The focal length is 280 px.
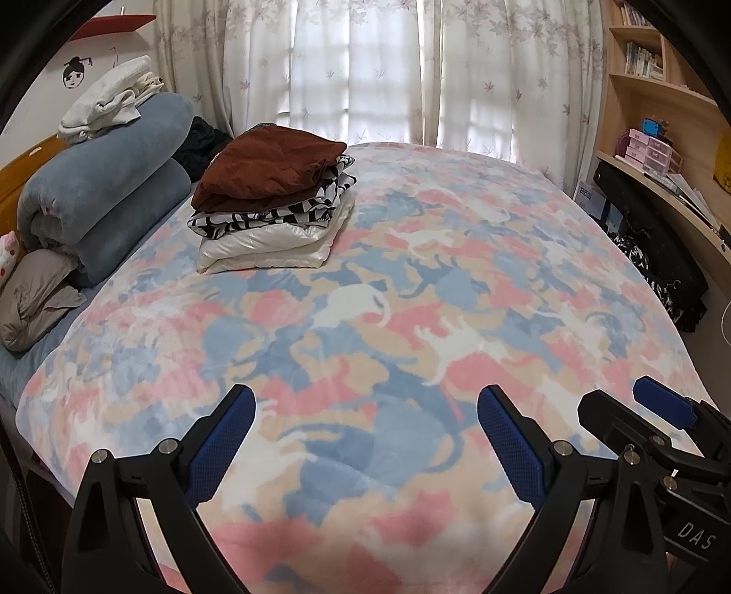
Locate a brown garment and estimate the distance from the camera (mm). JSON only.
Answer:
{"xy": [270, 165], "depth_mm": 438}

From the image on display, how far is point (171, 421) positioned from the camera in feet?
0.899

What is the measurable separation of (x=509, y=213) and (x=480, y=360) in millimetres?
543

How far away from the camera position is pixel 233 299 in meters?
0.455

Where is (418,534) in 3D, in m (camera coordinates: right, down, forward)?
(0.050, 0.205, 0.193)

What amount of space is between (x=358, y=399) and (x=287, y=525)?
169 mm

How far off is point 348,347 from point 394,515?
22.6 cm

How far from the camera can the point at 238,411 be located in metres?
0.090

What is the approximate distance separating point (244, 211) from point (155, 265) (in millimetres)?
305

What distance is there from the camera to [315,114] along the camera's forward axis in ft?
3.828

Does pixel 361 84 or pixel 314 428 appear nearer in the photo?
pixel 314 428

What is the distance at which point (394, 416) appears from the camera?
0.995 ft

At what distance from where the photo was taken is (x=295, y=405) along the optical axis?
0.313 m

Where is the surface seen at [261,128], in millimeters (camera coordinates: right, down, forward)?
(-243, -432, 535)

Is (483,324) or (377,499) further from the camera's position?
(483,324)

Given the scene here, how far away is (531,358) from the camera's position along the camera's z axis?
1.199 feet

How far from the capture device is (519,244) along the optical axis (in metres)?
0.585

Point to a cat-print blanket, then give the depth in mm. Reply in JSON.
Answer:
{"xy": [457, 283], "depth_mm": 486}

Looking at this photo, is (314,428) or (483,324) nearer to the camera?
(314,428)
